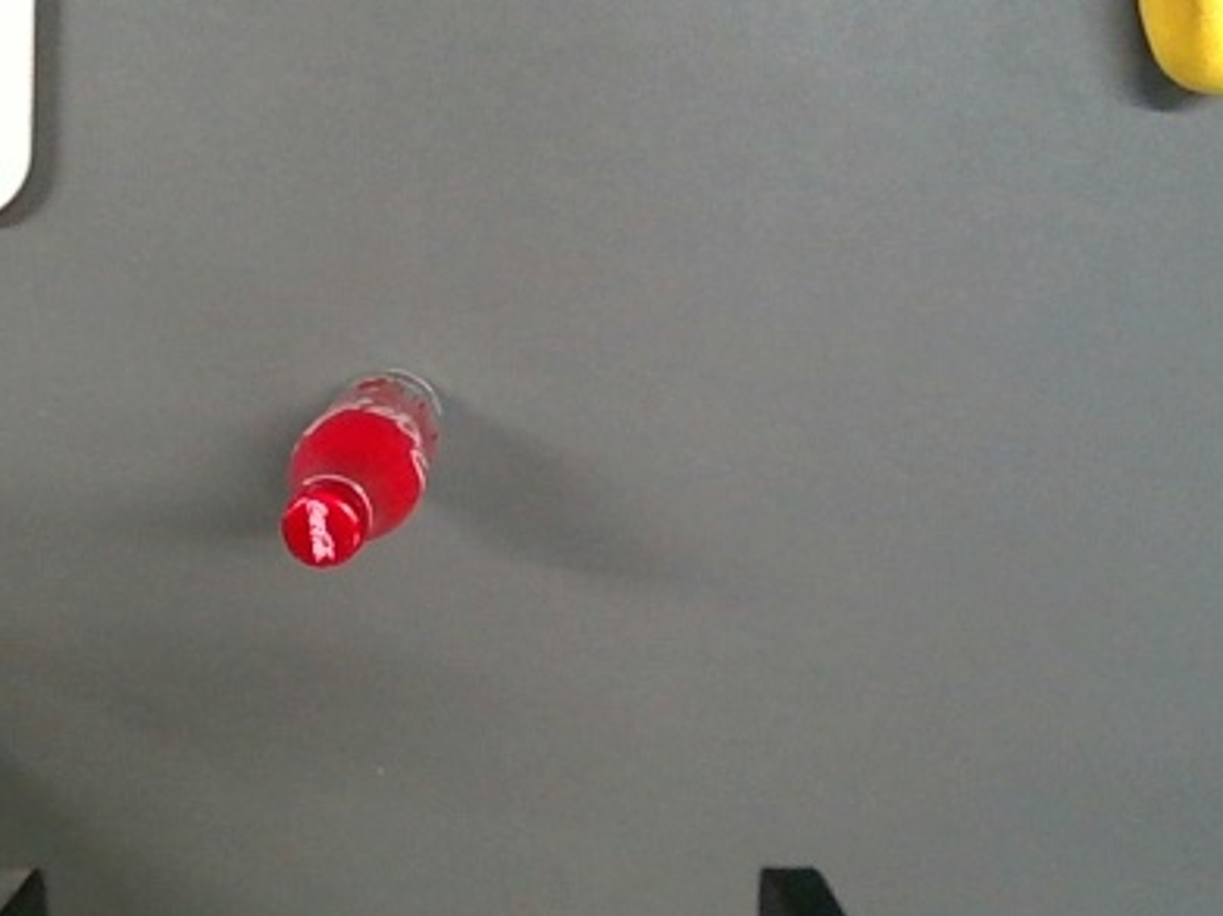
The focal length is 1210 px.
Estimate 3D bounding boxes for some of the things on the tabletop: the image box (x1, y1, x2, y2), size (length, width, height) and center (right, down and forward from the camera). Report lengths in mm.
- red soda bottle: [282, 372, 441, 569]; [45, 43, 193]; [-95, -6, 486] mm

